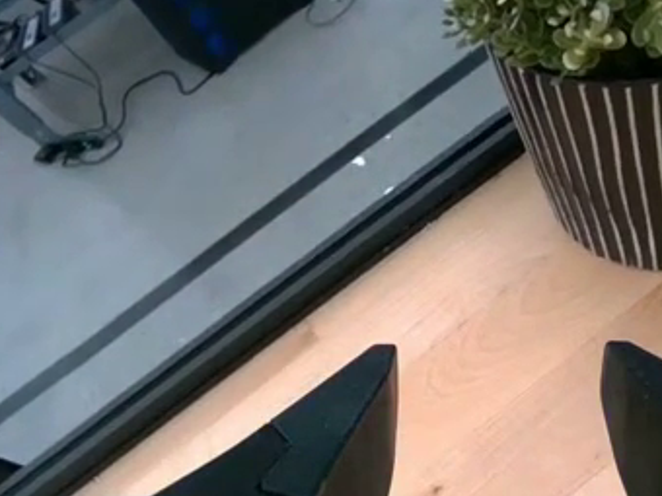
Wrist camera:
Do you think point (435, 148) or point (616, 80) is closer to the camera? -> Point (616, 80).
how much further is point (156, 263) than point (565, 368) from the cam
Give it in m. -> 1.57 m.
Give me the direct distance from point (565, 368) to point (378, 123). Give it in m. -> 1.52 m.
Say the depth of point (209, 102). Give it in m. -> 2.19 m.
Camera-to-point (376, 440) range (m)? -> 0.09 m.
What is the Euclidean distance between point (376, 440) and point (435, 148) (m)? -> 1.52 m.
